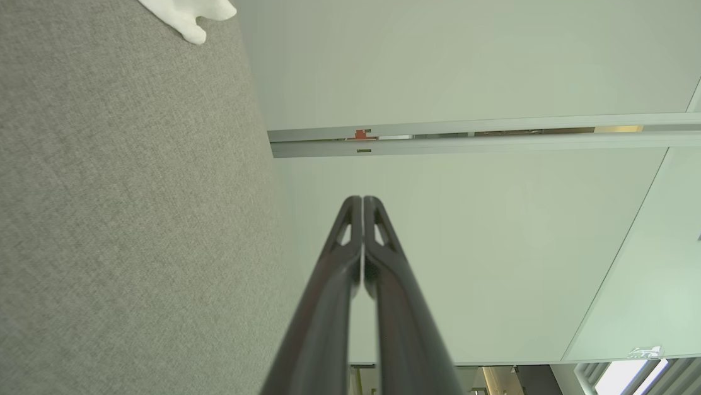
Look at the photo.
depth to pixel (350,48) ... 62 cm
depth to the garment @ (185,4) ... 22 cm
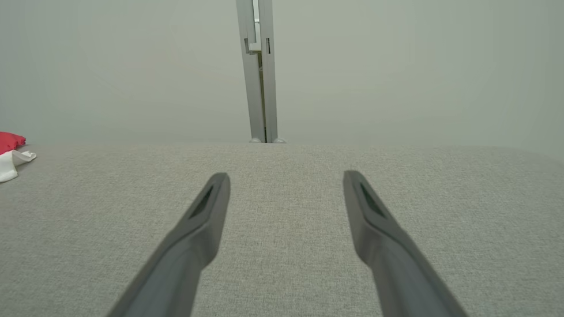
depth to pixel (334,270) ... 25 cm
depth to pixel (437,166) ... 39 cm
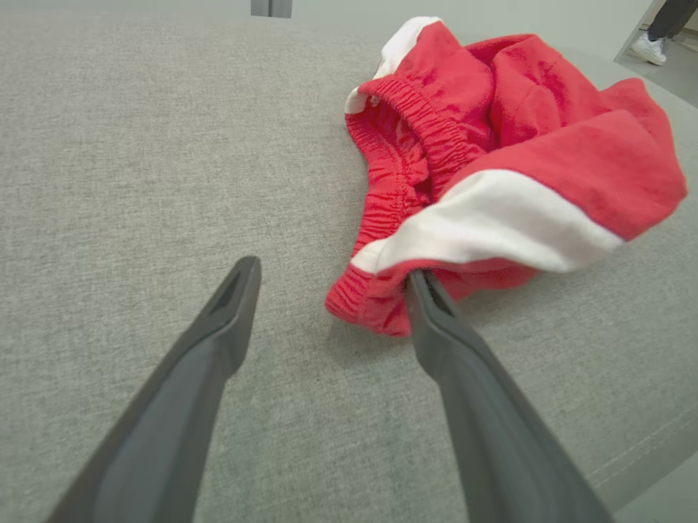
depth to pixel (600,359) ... 18 cm
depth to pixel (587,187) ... 12 cm
